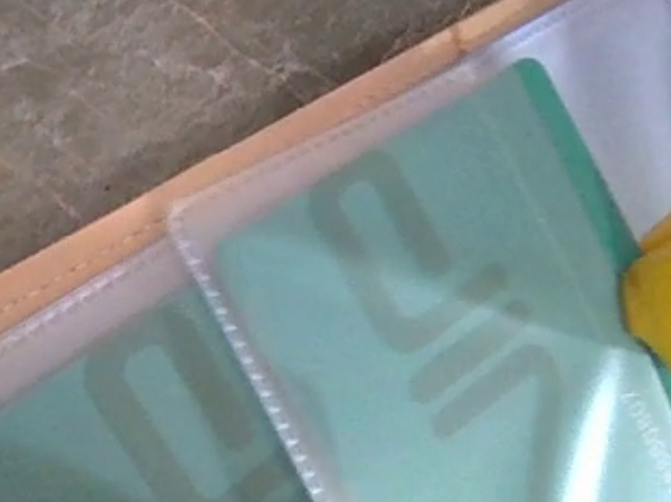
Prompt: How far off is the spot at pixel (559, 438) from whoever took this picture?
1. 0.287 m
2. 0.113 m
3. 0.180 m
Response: 2.

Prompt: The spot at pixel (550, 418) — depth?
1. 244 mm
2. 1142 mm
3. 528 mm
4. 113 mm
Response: 4.

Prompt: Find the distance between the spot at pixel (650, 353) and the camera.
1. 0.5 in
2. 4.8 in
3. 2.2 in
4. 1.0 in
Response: 2.

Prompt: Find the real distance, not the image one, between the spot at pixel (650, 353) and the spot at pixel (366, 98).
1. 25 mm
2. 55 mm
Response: 2.

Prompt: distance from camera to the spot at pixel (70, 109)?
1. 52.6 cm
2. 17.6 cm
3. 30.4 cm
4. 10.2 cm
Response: 4.

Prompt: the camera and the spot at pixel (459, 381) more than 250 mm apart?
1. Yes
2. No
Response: 2.

